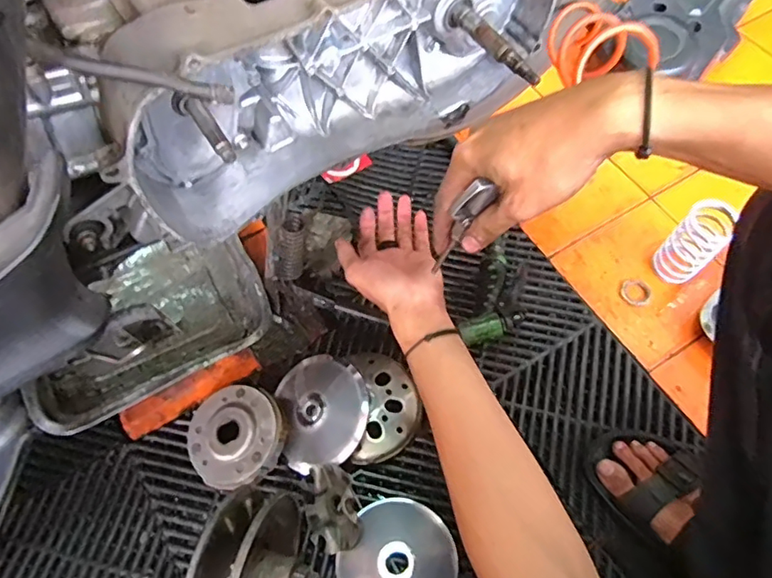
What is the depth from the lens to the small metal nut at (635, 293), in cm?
74.8
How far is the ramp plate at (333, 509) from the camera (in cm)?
60.1
